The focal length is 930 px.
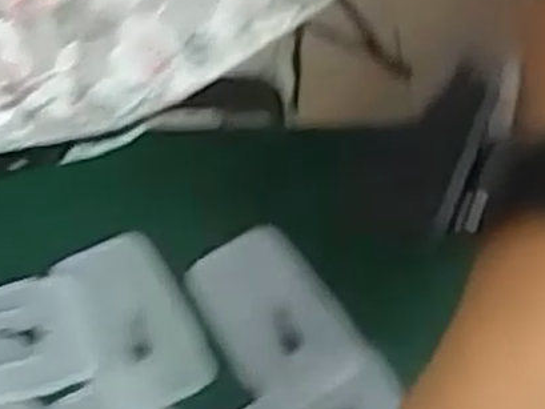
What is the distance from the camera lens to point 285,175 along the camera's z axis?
1.473 ft

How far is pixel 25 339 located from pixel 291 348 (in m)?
0.104

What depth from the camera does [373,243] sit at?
0.434 m

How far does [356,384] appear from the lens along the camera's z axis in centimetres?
37.9

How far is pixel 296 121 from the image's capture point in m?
0.442

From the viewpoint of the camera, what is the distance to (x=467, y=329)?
298mm

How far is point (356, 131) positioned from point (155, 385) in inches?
5.82

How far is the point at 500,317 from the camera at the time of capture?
296mm

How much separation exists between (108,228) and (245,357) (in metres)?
0.124

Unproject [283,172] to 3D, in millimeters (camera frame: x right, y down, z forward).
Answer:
(4, -15, 450)

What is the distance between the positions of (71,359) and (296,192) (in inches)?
5.58

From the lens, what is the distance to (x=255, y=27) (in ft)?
0.840

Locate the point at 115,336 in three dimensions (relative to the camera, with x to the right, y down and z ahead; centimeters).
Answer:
(-6.1, 5.2, 36.5)

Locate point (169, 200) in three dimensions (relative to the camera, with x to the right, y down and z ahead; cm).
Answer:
(-5.0, -0.2, 46.3)

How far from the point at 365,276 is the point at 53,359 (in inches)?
5.90

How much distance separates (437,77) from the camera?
40.0 cm

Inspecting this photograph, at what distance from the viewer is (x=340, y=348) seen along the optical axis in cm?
38.3
